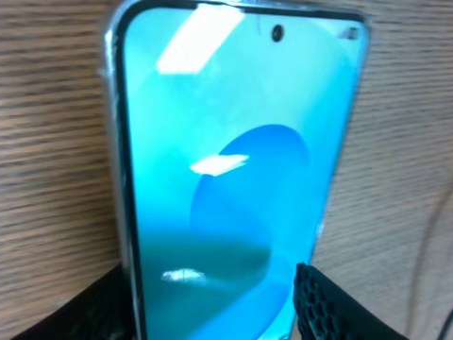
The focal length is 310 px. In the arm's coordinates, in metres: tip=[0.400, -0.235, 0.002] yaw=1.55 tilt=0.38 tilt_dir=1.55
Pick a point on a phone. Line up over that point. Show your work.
Phone: at (232, 74)
Spot straight below the gripper: (218, 279)
Gap right in the image: about 0.005 m
Gap up in the image: about 0.061 m
Image right, in the arm's axes = (cos(yaw), sin(yaw)) = (cos(1.55), sin(1.55)) = (0.021, 1.000)
Image up, in the arm's axes = (-sin(yaw), cos(yaw)) = (-1.000, 0.021)
Move = gap right * image right + gap up * image up = 0.005 * (0.021, 1.000) + 0.061 * (-1.000, 0.021) = (-0.061, 0.006) m
New position = tip + move = (0.400, -0.235) + (-0.061, 0.006) = (0.339, -0.229) m
Distance to move = sqrt((-0.061)^2 + 0.006^2) = 0.061 m
Already lined up (within 0.02 m)? 0.061 >= 0.02, so no
